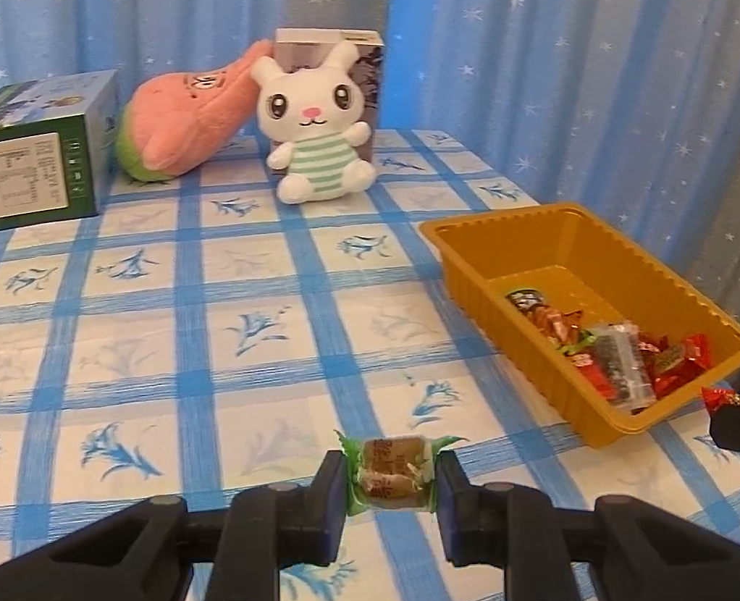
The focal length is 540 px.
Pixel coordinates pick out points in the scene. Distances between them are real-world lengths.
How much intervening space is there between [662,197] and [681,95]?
23.3 cm

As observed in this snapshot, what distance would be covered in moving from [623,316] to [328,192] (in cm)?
35.7

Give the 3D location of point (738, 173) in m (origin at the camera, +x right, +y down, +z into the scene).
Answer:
(0.837, -0.306, 1.009)

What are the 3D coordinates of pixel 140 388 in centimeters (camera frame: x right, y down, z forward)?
(-17.6, 6.5, 38.5)

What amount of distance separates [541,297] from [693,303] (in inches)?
5.90

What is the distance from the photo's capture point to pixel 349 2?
2.466 feet

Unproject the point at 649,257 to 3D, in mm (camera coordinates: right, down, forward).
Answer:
(280, -47, 494)

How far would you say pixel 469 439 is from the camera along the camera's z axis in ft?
1.24

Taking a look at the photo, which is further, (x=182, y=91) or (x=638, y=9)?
(x=638, y=9)

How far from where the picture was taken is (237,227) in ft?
1.91

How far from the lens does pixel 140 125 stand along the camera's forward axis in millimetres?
609

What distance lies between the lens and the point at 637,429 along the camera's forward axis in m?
0.31

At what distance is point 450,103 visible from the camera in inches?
35.86

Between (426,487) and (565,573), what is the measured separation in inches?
2.82

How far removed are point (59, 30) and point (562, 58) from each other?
87.8 cm

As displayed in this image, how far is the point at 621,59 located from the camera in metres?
0.79

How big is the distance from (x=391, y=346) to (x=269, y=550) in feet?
1.24

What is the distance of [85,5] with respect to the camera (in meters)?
0.75

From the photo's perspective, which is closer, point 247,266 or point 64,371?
point 64,371

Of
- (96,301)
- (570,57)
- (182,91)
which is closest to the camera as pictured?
(96,301)

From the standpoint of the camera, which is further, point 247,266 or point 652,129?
point 652,129

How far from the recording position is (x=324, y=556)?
0.09 meters

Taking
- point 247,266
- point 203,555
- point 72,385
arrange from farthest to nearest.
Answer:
point 247,266, point 72,385, point 203,555
